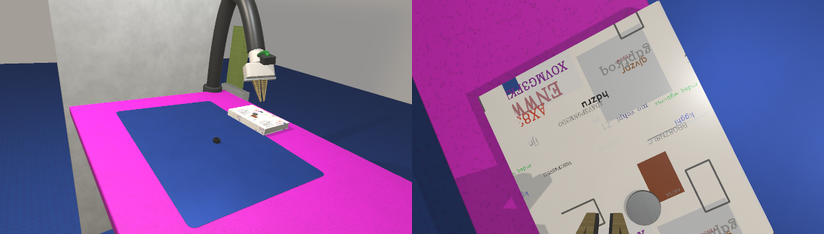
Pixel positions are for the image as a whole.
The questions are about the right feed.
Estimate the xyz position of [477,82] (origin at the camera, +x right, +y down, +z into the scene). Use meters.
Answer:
(-0.096, -0.024, 0.226)

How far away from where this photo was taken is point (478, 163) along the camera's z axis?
0.226 metres

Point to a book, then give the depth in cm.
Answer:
(625, 142), 18.8 cm

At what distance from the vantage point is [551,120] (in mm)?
194

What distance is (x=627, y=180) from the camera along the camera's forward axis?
18.8 cm

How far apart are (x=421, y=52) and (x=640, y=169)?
0.573 feet

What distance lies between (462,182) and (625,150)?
12.2 cm

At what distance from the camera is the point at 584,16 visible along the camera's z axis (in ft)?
0.705

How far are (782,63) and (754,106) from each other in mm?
30

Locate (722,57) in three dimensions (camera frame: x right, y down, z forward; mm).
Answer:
(64, -36, 202)

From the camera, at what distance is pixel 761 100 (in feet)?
0.651

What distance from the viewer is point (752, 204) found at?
17.8 cm

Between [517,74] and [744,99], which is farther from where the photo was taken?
[517,74]

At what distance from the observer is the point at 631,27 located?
18.7cm

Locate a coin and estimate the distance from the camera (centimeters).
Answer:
(643, 208), 18.5 centimeters

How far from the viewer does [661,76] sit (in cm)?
18.5

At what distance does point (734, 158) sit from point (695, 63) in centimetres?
6.3
